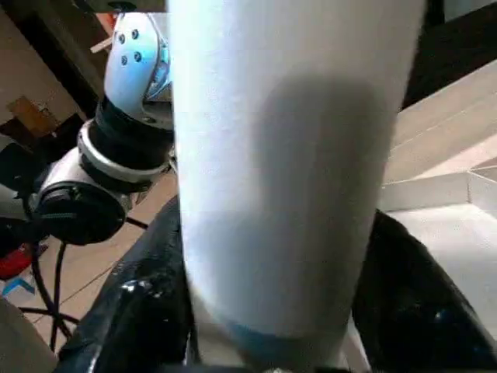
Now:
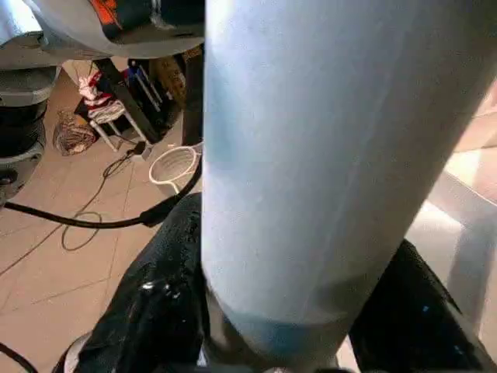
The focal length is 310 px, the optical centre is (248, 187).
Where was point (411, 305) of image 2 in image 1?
on the gripper
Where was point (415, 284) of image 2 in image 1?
on the gripper
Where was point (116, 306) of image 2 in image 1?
on the gripper
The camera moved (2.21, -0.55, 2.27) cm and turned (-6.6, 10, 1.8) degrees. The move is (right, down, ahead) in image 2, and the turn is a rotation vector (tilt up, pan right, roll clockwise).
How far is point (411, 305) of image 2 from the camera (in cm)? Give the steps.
Match in image 1: it moves with the camera, so can't triangulate
Depth by eye: about 6.5 cm
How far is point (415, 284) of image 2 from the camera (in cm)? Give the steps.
Match in image 1: it moves with the camera, so can't triangulate
Depth by eye: about 6.6 cm
